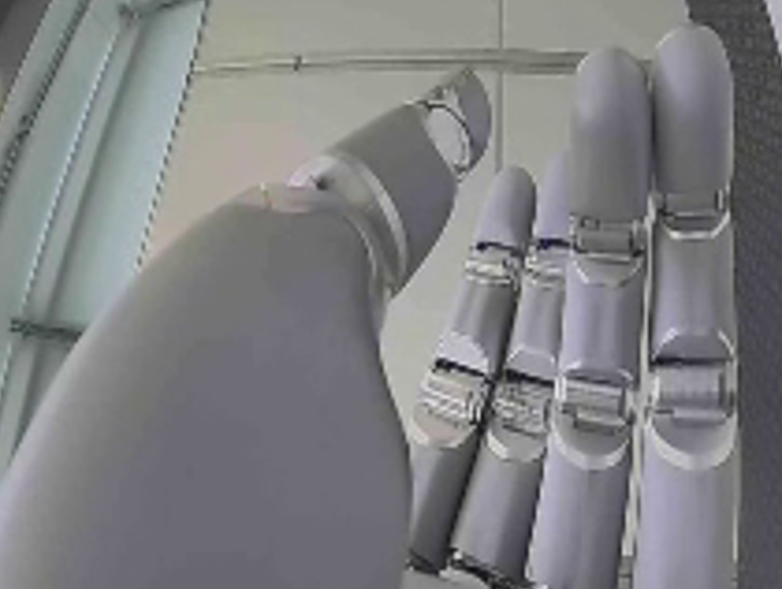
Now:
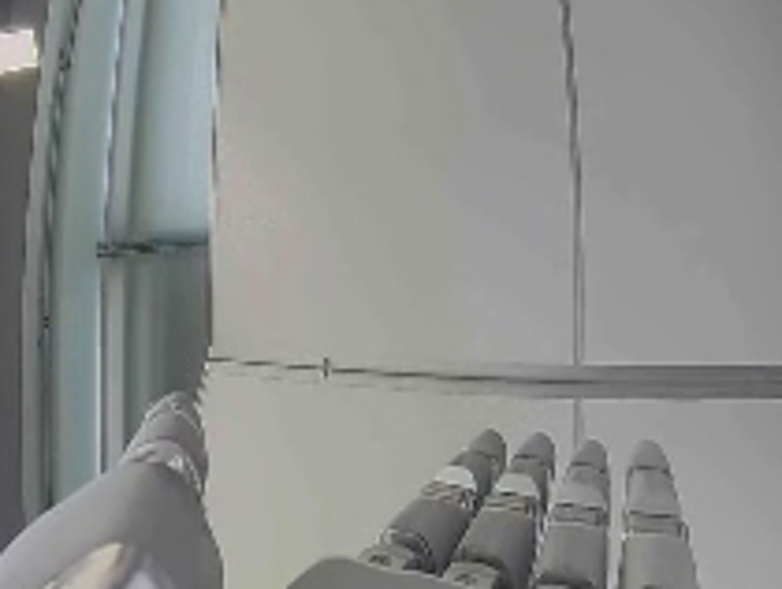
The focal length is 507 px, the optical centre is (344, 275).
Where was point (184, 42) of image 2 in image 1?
[139, 150]
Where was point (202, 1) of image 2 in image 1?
[165, 117]
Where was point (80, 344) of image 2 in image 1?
out of view
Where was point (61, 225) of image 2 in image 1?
out of view
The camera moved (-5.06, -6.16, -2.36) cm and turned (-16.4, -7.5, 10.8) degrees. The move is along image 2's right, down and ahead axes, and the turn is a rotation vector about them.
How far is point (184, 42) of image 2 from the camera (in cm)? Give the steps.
Same point in image 1: (139, 150)
Lens distortion: too large to triangulate
Depth by eye ≈ 178.6 cm
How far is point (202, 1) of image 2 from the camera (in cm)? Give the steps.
Same point in image 1: (165, 117)
Lens distortion: too large to triangulate
Depth by eye ≈ 174.5 cm
